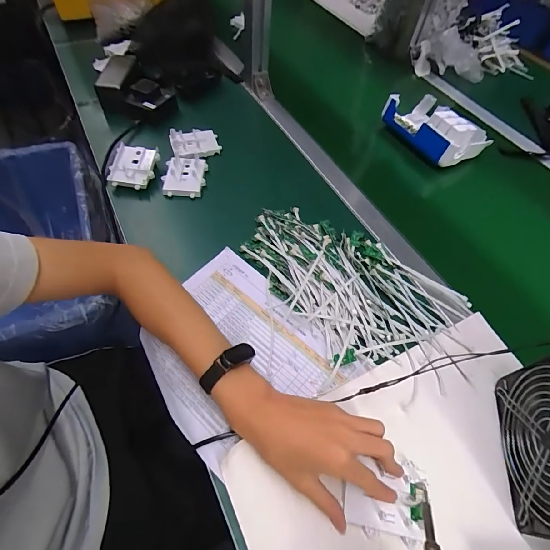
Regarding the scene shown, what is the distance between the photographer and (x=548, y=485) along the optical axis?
0.29m

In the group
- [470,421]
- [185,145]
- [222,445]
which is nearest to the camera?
[222,445]

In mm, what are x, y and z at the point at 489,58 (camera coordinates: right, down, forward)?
(529, -532, 798)

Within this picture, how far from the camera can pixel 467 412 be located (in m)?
0.38

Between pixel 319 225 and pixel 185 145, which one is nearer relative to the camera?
pixel 319 225

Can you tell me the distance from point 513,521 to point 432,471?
3.20 inches

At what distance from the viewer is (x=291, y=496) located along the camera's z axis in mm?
338

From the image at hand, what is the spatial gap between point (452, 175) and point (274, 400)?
579 mm

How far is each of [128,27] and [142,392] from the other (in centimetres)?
82.9

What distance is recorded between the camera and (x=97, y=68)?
691 millimetres

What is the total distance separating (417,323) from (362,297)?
82mm

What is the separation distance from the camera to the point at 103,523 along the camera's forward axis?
44.0 cm

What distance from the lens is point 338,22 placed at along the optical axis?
90.5cm

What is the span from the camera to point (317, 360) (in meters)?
0.40

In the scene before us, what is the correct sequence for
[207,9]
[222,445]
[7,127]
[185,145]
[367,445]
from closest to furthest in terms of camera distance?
[367,445], [222,445], [185,145], [207,9], [7,127]

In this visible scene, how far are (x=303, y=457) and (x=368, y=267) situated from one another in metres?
0.27

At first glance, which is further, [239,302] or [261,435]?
[239,302]

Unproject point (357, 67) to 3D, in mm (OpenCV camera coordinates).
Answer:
(250, -634, 988)

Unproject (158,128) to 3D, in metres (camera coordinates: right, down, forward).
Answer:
(-0.215, -0.270, 0.599)

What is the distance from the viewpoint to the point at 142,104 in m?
0.58

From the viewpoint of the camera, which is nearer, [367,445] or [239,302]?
[367,445]

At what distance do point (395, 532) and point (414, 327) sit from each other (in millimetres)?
225

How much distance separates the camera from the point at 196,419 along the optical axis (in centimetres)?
35.2
